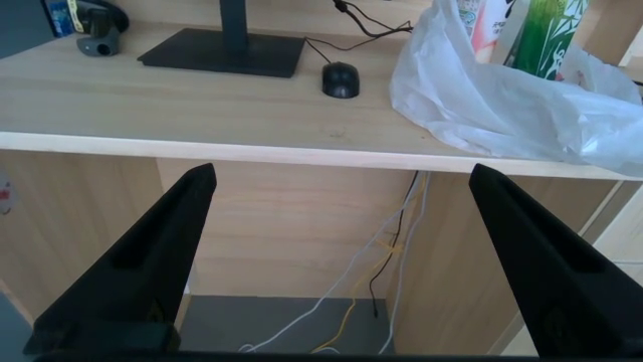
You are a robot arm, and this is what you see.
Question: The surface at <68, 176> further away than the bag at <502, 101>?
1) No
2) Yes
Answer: 2) Yes

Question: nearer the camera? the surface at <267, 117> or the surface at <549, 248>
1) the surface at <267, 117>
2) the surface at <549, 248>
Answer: 2) the surface at <549, 248>

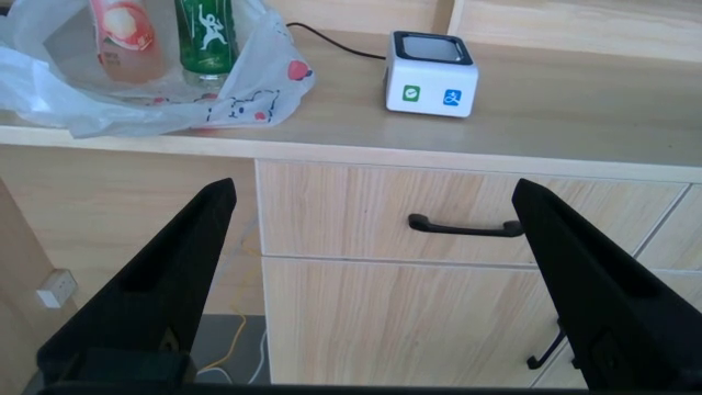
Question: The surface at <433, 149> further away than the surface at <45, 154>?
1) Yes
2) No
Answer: 2) No

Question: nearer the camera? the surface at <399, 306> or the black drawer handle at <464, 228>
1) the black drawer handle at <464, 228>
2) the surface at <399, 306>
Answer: 1) the black drawer handle at <464, 228>

